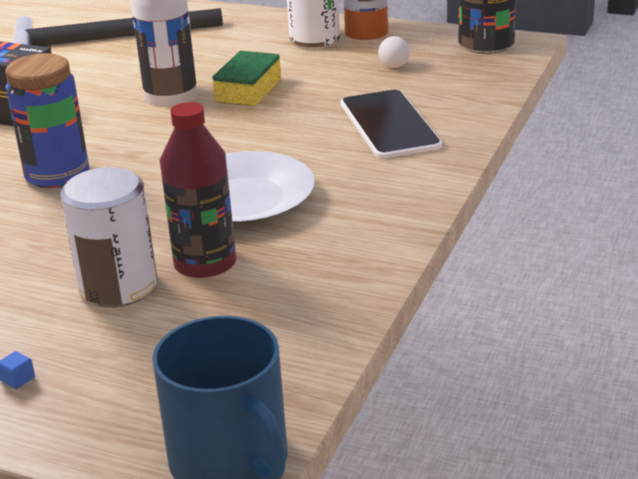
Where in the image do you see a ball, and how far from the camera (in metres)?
(394, 52), 1.507 metres

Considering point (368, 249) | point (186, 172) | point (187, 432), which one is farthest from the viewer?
point (368, 249)

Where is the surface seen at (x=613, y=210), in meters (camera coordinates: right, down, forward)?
(0.693, -0.068, 2.814)

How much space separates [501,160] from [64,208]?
522mm

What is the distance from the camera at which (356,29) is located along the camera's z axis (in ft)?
5.30

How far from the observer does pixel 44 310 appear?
3.601 feet

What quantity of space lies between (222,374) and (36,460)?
158 millimetres

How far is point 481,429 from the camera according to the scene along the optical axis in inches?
85.51

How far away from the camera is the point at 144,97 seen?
1.48 meters

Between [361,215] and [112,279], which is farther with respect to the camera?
[361,215]

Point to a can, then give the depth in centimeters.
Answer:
(109, 236), 105.4 centimeters

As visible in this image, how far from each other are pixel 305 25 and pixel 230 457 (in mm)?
845

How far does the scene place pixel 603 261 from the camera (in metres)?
2.63

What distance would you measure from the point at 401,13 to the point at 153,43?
2650mm

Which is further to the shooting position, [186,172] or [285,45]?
[285,45]

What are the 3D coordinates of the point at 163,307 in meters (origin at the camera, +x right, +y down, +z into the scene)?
(-0.142, 0.062, 1.092)

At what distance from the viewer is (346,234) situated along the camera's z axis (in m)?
1.19

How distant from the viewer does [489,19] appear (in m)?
1.53

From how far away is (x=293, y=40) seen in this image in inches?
63.18
